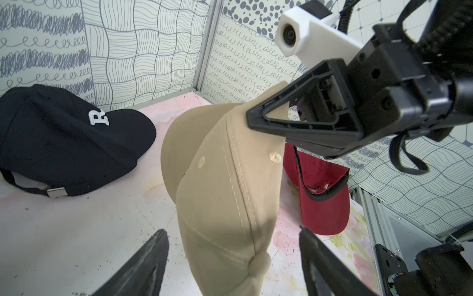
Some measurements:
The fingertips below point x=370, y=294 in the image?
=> no
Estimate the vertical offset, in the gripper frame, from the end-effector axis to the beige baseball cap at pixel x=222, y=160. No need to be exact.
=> up 24 mm
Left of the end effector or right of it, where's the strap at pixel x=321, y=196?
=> right
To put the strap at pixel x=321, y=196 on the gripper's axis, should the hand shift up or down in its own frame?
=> down
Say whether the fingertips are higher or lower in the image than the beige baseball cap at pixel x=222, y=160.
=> lower
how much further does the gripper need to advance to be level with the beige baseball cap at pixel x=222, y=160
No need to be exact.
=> 40 mm
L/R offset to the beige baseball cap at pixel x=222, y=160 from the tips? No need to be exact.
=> left 8 mm
